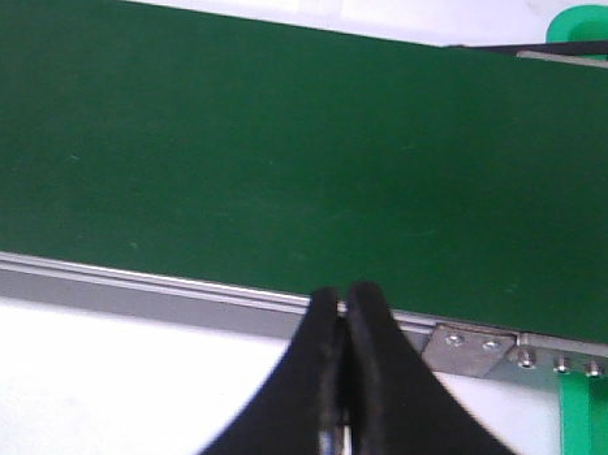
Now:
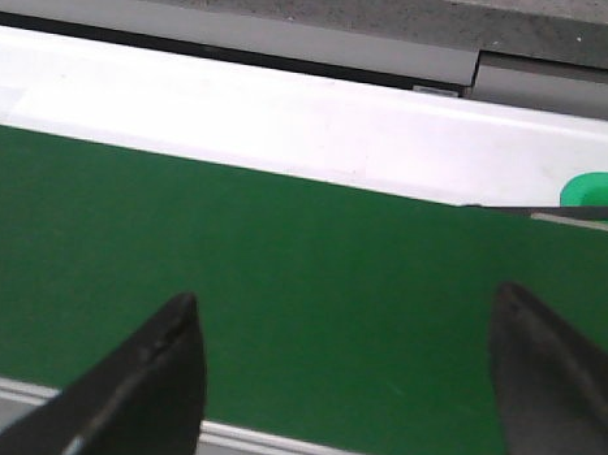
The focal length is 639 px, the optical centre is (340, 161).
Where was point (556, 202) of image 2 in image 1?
[543, 37]
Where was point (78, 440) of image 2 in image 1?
on the gripper
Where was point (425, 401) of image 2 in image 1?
[411, 243]
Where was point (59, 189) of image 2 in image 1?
[9, 44]
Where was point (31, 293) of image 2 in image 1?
out of view
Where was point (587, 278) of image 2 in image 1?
[575, 116]
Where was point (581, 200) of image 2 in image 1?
[569, 35]
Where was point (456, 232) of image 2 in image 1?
[440, 74]
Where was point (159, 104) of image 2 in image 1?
out of view
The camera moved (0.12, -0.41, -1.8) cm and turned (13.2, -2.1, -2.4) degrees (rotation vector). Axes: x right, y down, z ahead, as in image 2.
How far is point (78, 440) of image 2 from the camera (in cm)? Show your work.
Match in image 1: it moves with the camera, so can't triangulate
Depth ≈ 6.9 cm
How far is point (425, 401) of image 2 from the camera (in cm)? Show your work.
Match in image 1: (411, 243)
Lens distortion: small
Without the rotation = (411, 243) rotated by (-13.2, 2.1, 2.4) degrees = (433, 405)
Parallax in x = 433 − 425 = 8 px, too small to triangulate
Depth ≈ 28.6 cm
